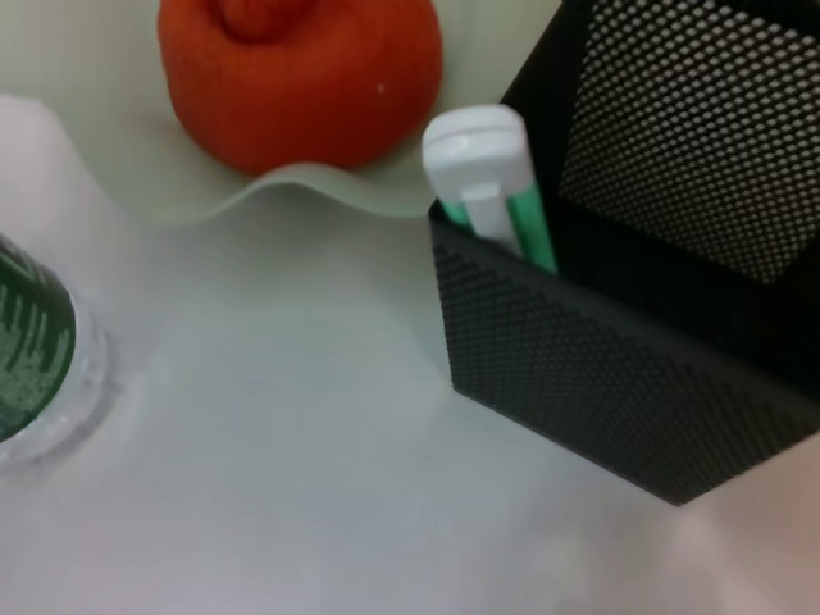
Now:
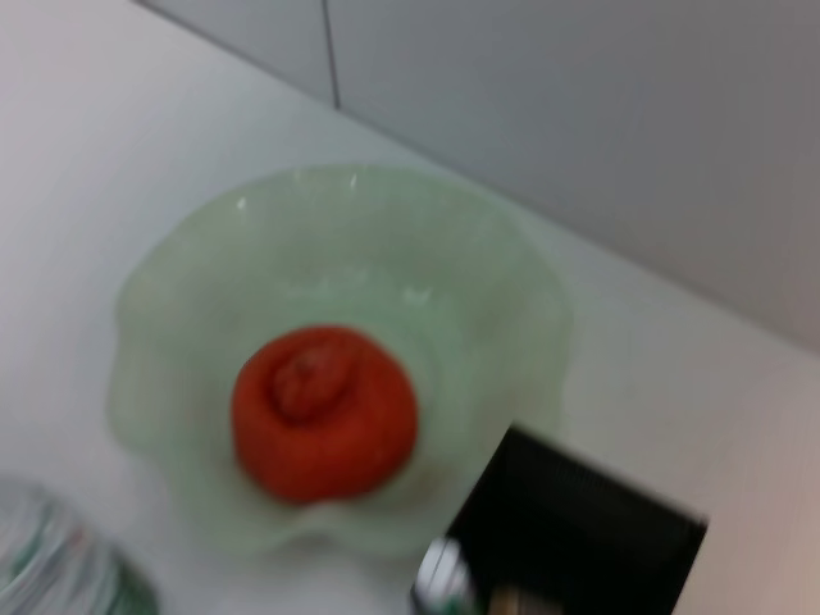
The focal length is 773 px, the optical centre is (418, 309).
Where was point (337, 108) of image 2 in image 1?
out of view
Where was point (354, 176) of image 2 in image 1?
out of view
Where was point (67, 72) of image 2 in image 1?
out of view
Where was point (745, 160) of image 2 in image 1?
out of view
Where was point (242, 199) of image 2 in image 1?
out of view
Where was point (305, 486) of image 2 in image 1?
[273, 136]
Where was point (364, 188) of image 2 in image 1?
out of view
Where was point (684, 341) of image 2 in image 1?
out of view
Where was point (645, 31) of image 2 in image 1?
out of view
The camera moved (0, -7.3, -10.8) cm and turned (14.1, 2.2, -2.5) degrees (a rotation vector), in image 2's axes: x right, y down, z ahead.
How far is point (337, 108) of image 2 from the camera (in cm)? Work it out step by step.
Same point in image 1: out of view, so can't triangulate
Depth by eye: about 53.7 cm
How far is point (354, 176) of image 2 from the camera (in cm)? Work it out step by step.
Same point in image 1: out of view, so can't triangulate
Depth by eye: about 43.2 cm
